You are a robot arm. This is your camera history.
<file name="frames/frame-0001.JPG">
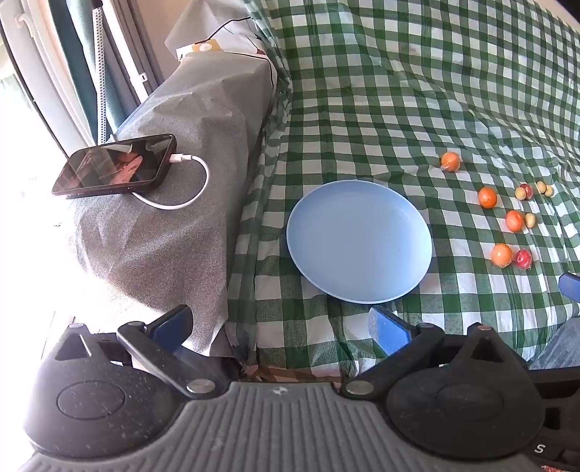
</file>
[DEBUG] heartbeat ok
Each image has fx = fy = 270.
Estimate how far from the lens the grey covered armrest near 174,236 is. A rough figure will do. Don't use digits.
Twenty-three centimetres
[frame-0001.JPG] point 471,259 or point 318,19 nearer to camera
Point 471,259
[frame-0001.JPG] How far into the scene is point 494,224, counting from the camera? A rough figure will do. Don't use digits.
Thirty-six centimetres
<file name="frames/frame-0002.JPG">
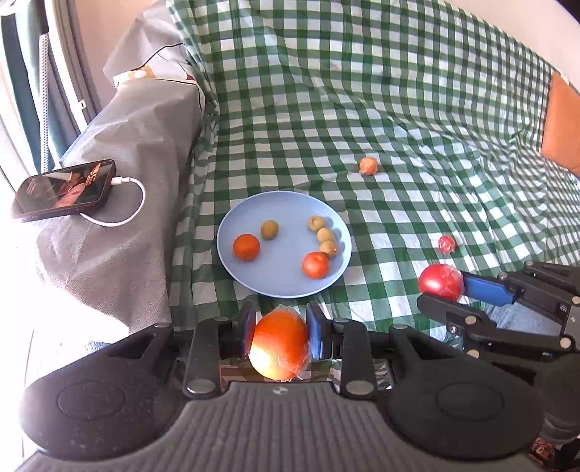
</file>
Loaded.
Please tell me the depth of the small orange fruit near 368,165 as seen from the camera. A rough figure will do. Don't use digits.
Fifty-two centimetres
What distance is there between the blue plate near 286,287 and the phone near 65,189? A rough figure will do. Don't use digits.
Thirty-one centimetres
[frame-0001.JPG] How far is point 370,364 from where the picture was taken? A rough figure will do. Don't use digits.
Twenty-seven centimetres
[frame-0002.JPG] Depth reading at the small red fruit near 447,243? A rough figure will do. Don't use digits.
Forty centimetres
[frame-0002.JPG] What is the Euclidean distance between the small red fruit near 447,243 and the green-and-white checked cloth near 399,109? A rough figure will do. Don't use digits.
Forty-seven centimetres
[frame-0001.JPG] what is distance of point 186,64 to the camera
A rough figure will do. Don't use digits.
Forty centimetres
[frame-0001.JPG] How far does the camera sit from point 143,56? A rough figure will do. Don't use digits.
Sixty-nine centimetres
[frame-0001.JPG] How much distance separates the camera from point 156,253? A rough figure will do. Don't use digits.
Twenty-two centimetres
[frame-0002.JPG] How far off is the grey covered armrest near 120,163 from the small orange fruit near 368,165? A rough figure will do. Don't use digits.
Forty-five centimetres
